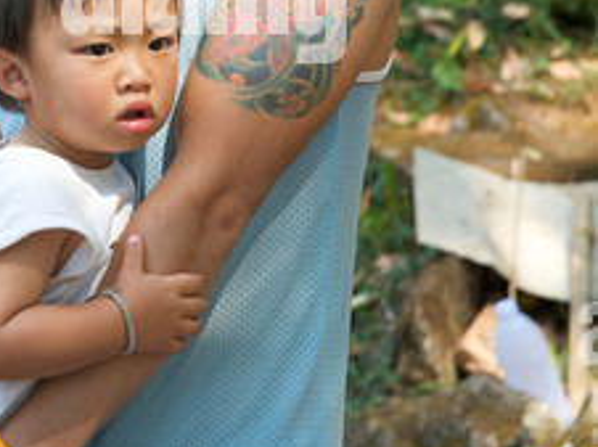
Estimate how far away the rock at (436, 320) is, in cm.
449.2
